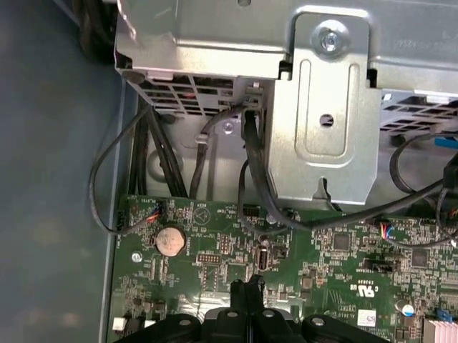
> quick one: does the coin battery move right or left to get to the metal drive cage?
right
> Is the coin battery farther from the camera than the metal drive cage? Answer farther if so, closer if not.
farther
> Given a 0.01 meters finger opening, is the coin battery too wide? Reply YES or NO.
YES
